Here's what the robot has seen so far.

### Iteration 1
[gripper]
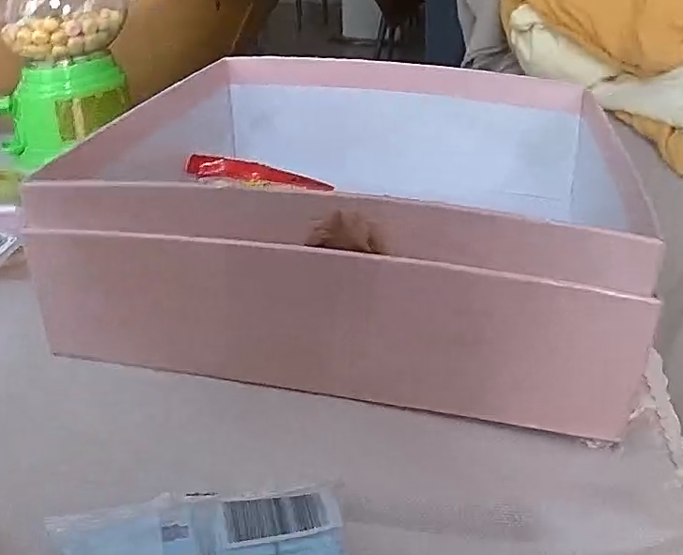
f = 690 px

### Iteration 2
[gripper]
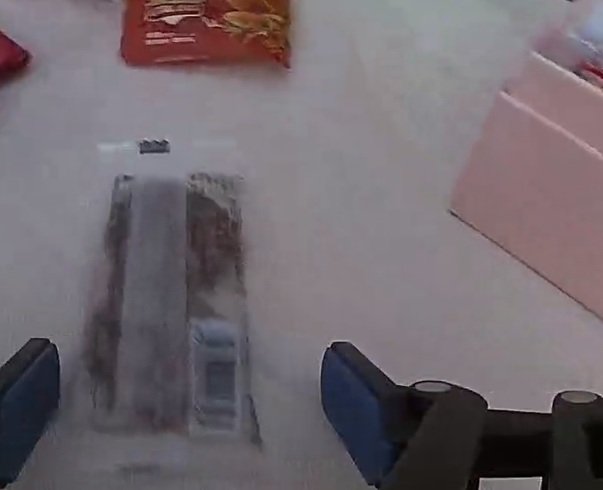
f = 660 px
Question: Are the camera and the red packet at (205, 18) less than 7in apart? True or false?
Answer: False

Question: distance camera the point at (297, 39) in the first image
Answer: 139.8in

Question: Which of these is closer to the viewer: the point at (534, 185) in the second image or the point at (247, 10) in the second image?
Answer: The point at (534, 185) in the second image

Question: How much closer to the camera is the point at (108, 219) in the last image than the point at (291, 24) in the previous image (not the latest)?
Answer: 139.6in

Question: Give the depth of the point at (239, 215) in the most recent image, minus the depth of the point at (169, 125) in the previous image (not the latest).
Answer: -4.4in

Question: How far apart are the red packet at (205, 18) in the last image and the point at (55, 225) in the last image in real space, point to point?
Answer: 4.6in

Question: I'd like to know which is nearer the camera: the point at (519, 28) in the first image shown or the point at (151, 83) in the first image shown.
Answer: The point at (519, 28) in the first image shown

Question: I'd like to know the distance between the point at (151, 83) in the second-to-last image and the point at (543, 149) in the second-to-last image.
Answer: 55.2in

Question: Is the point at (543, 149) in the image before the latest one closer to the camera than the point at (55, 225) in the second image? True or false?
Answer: False

